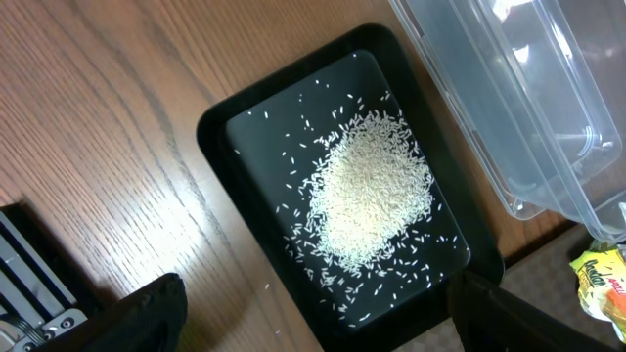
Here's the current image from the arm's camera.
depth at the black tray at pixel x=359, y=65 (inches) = 12
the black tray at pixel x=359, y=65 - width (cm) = 20
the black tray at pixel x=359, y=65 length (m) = 0.29
